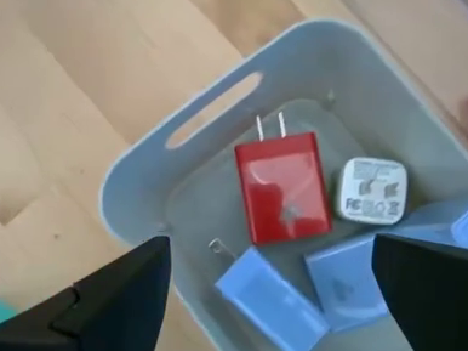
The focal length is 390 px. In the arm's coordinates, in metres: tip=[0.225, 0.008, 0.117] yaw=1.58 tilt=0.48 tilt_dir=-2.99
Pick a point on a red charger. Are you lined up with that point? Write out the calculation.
Red charger: at (280, 191)
Spot straight below the gripper: (274, 244)
Error right in the picture: about 0.003 m
Error up in the picture: about 0.029 m
Picture right, in the arm's axes = (cos(yaw), sin(yaw)) = (cos(1.58), sin(1.58)) = (-0.009, 1.000)
Picture up, in the arm's axes = (-sin(yaw), cos(yaw)) = (-1.000, -0.009)
Move = error right * picture right + error up * picture up = 0.003 * (-0.009, 1.000) + 0.029 * (-1.000, -0.009) = (-0.029, 0.003) m
Goal = tip + move = (0.225, 0.008) + (-0.029, 0.003) = (0.196, 0.011) m
Length of the move = sqrt((-0.029)^2 + 0.003^2) = 0.029 m
Lined up (within 0.02 m)? 0.029 >= 0.02, so no
